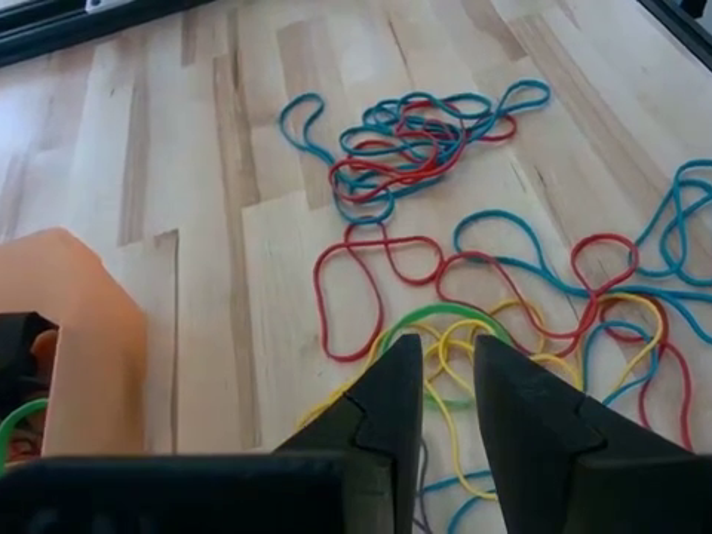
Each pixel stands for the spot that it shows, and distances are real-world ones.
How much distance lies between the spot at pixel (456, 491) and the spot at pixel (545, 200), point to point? The actual distance between the spot at pixel (456, 491) and the spot at pixel (545, 200) is close to 16.4 centimetres.
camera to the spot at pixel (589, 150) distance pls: The photo places the spot at pixel (589, 150) at a depth of 27.8 centimetres.
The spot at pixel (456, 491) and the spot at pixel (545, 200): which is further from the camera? Of the pair the spot at pixel (456, 491) and the spot at pixel (545, 200), the one farther out is the spot at pixel (545, 200).
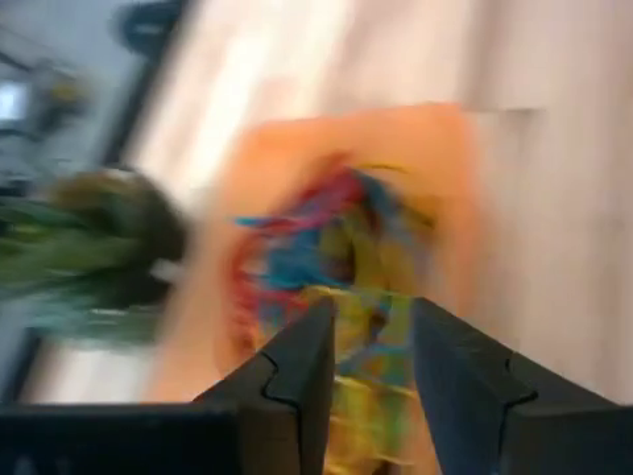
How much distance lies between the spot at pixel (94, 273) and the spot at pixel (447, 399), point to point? The actual distance between the spot at pixel (94, 273) and the spot at pixel (447, 399) is close to 22.7 centimetres.
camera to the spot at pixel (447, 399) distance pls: The photo places the spot at pixel (447, 399) at a depth of 7.8 centimetres.
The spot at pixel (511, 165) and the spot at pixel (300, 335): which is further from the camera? Of the pair the spot at pixel (511, 165) and the spot at pixel (300, 335), the one farther out is the spot at pixel (511, 165).
